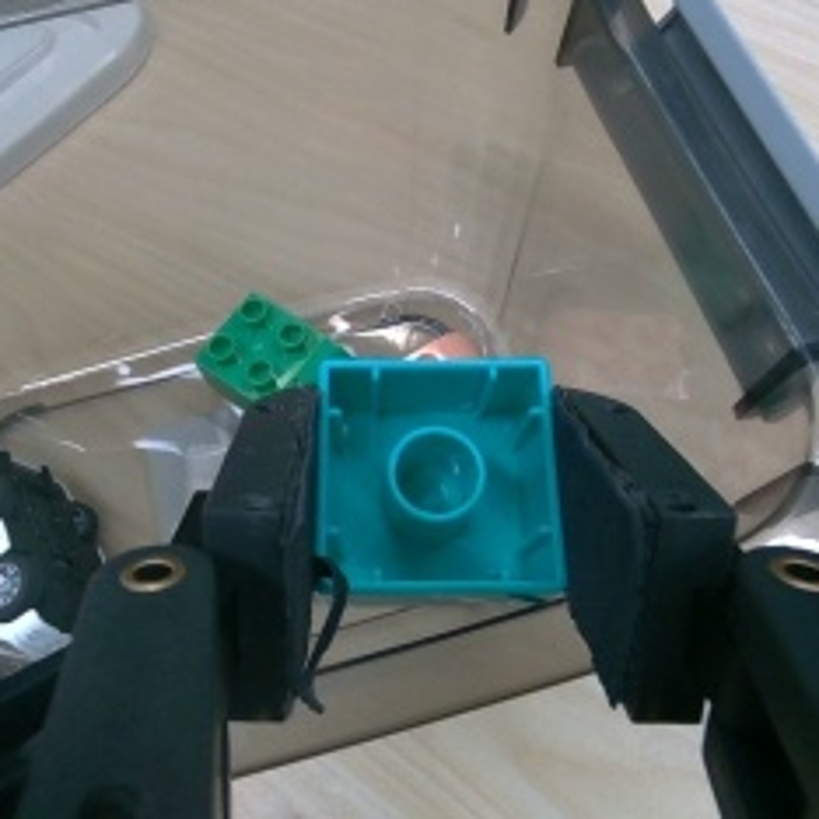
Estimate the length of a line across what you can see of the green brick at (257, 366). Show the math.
Actual size: about 3.4 cm
Edge pixels: (229, 395), (303, 321)
Size in the image = sqrt((303 - 229)^2 + (395 - 321)^2) = 105 px
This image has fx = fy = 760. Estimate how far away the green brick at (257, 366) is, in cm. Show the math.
Depth = focal length * actual size / size in the image = 760 * 3.4 / 105 = 24.6 cm
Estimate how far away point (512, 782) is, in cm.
21.1
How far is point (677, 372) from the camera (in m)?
0.159
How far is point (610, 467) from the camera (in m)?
0.082
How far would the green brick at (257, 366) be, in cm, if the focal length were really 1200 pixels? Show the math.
Depth = focal length * actual size / size in the image = 1200 * 3.4 / 105 = 38.9 cm
